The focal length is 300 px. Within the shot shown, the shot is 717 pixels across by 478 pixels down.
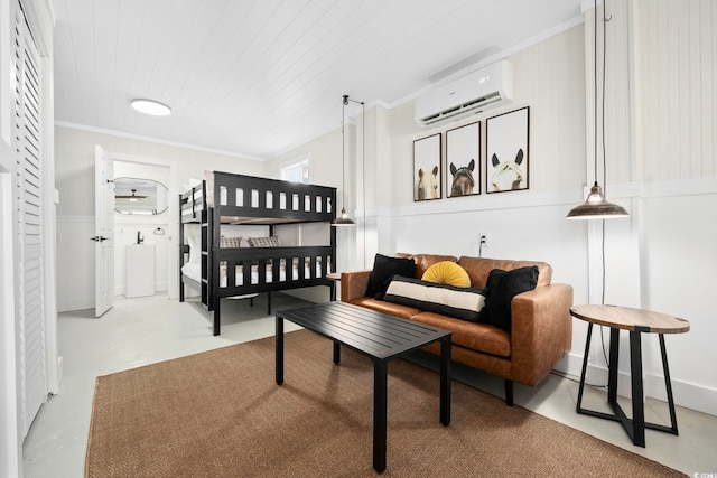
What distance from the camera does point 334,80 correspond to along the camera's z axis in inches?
117

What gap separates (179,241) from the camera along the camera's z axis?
4.73 m

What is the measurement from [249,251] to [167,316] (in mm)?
1532

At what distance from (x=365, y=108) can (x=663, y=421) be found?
3.59 metres

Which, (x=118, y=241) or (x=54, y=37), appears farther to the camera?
(x=118, y=241)

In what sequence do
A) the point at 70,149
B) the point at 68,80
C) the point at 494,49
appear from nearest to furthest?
the point at 494,49 → the point at 68,80 → the point at 70,149

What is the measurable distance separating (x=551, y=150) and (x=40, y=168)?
339 cm

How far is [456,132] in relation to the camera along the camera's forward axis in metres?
2.87

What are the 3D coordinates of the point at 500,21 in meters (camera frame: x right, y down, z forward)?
(1.02, -1.56, 2.16)

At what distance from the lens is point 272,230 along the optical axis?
5359mm

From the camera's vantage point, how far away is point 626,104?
1871mm

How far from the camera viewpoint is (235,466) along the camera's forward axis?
129 centimetres

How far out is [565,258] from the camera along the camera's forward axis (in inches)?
87.4

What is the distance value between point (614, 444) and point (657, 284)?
1.03 meters

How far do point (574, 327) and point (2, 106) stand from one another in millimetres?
3157

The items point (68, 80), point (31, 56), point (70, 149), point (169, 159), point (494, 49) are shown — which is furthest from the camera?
point (169, 159)

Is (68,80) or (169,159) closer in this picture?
(68,80)

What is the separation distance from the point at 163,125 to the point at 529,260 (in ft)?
15.5

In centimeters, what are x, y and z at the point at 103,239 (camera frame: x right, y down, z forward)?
(-316, 0, 372)

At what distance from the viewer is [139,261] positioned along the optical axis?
16.4 ft

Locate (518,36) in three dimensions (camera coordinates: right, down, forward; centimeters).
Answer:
(124, -157, 233)

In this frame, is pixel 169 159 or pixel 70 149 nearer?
pixel 70 149

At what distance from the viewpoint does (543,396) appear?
1.86m
